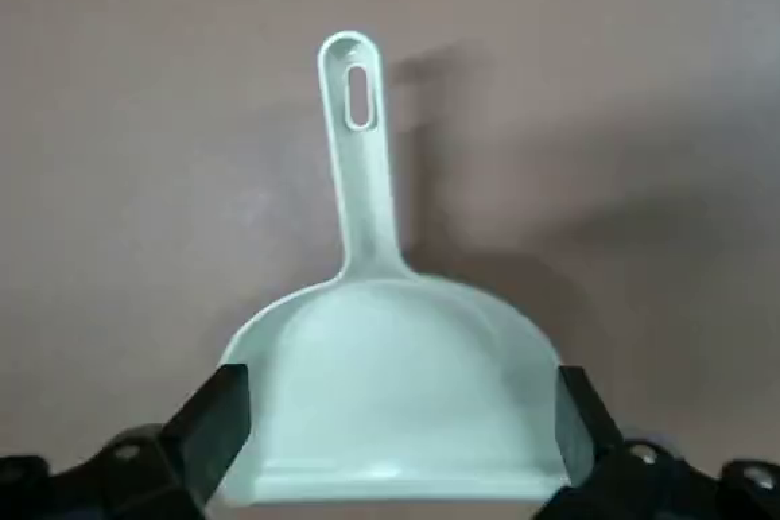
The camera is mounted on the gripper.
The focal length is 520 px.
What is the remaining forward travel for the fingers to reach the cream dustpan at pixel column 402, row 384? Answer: Approximately 10.0 centimeters
